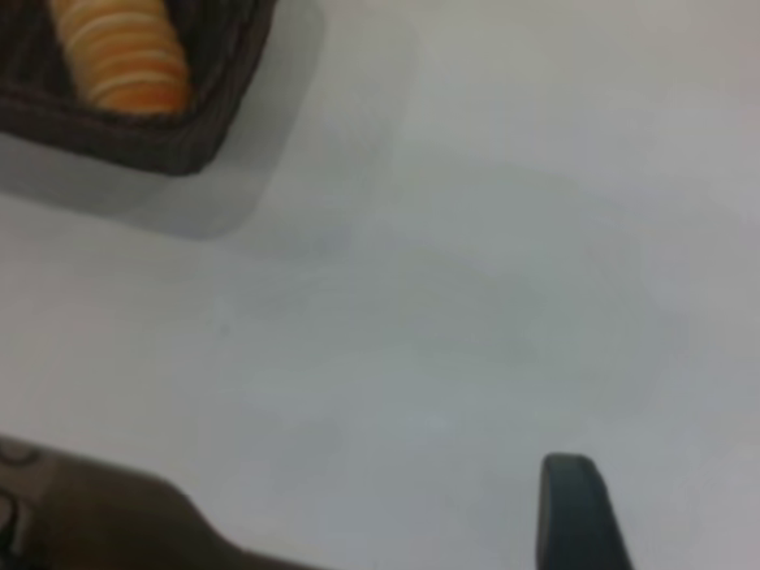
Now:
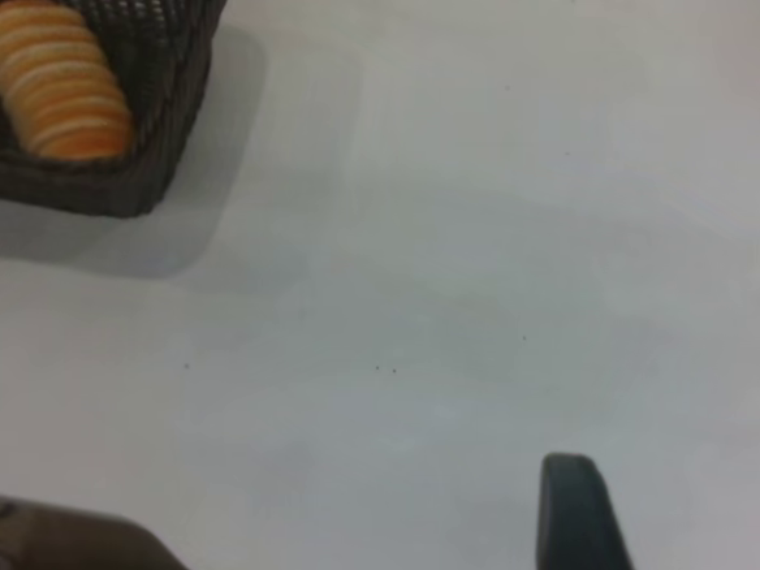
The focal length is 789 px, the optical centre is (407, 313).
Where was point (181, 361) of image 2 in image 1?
[222, 323]
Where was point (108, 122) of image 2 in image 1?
[168, 78]
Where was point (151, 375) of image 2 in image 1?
[192, 334]
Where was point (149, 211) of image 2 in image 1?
[198, 171]
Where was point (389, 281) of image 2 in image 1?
[435, 260]
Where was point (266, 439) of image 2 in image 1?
[300, 407]
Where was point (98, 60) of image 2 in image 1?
[161, 14]
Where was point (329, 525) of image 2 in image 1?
[358, 498]
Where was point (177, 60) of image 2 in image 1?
[242, 19]
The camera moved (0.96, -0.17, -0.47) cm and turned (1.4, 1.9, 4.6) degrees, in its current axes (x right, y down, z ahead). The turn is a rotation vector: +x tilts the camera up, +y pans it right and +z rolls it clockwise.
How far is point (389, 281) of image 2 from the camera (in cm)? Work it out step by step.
Same point in image 1: (435, 260)
Lens distortion: small
With the camera's turn undone = (435, 260) rotated by (-1.4, -1.9, -4.6) degrees = (405, 278)
Disparity in x = 405 - 389 = 16 px
Pixels from centre = 405 - 407 = -2 px
Depth = (focal length * move right - pixels from centre * move ahead) / disparity = (789 * 0.96 - (-2) * (-0.47)) / 16 = (757.44 - 0.94) / 16 = 756.5 / 16 = 47.3 cm
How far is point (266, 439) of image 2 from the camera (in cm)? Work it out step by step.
Same point in image 1: (300, 407)
Lens distortion: small
With the camera's turn undone = (300, 407) rotated by (-1.4, -1.9, -4.6) degrees = (282, 437)
Disparity in x = 282 - 266 = 16 px
Pixels from centre = 282 - 407 = -125 px
Depth = (focal length * move right - pixels from centre * move ahead) / disparity = (789 * 0.96 - (-125) * (-0.47)) / 16 = (757.44 - 58.75) / 16 = 698.69 / 16 = 43.7 cm
